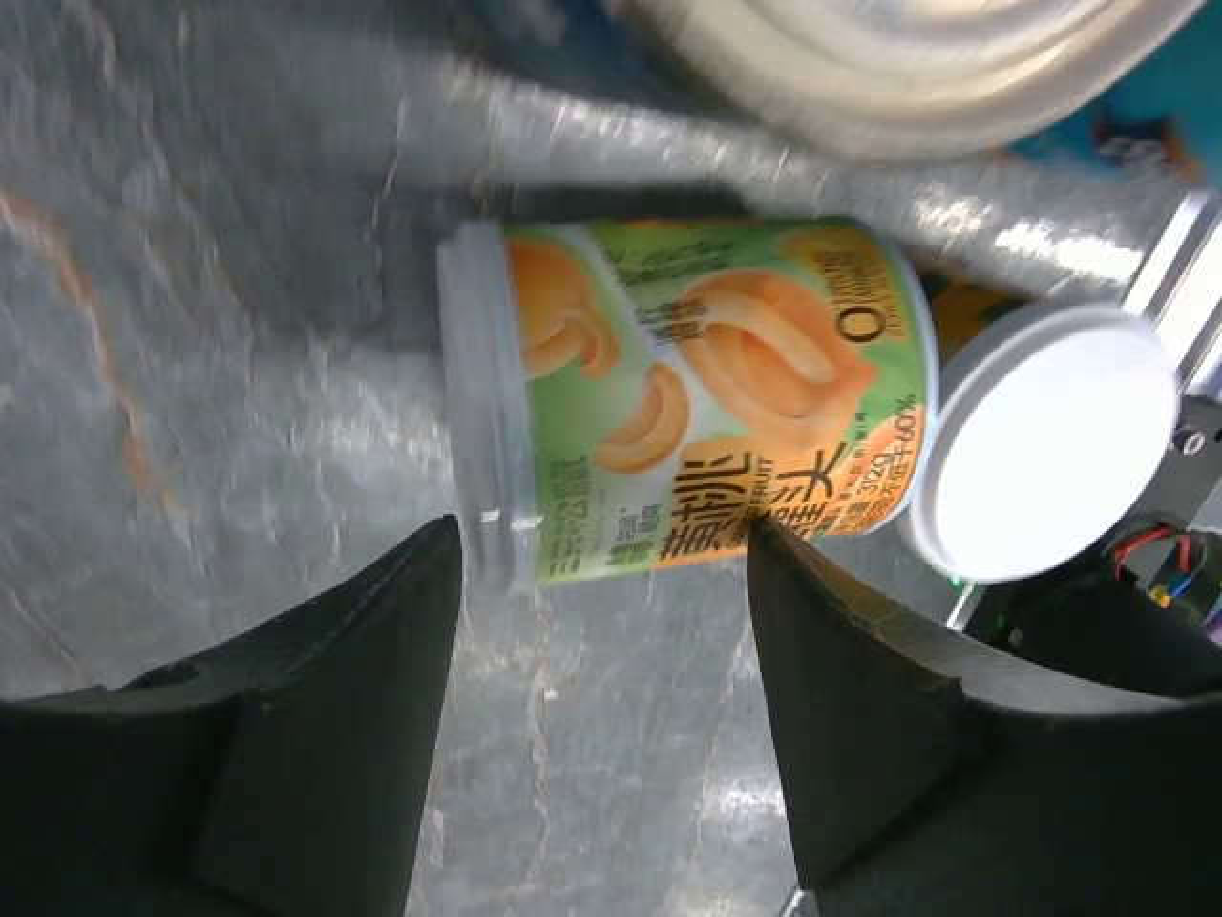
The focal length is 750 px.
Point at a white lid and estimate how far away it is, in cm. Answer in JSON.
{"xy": [1062, 396], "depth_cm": 14.8}
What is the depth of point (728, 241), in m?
0.14
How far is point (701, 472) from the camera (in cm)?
13.1
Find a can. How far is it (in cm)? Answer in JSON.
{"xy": [663, 383], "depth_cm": 12.6}
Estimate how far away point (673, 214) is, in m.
0.19
